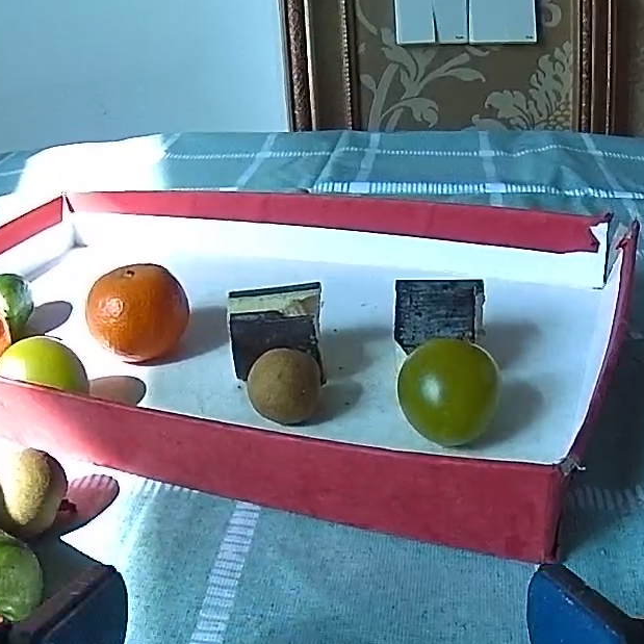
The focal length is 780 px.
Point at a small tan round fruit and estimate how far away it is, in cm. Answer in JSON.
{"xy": [281, 381], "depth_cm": 26.4}
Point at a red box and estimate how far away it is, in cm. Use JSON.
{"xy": [558, 273], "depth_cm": 34.8}
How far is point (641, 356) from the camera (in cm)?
30.4
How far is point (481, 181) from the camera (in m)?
0.516
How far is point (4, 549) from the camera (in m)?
0.190
